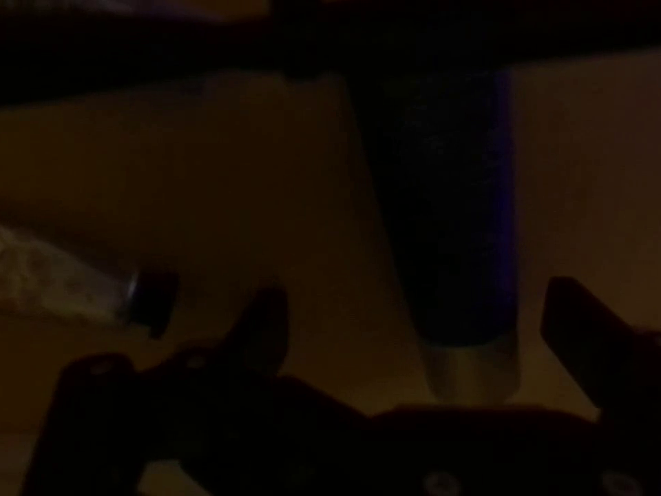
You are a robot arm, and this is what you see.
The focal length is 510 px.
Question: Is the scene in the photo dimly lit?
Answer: Yes, the scene is very dimly lit.

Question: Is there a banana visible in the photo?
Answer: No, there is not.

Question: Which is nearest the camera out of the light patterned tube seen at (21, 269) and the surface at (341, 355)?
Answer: the light patterned tube seen at (21, 269)

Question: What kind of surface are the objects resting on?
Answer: A plain, brownish flat surface

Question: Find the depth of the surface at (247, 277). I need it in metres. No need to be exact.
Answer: 0.16 metres

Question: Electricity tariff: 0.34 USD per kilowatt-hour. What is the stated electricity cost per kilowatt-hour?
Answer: 0.34 USD

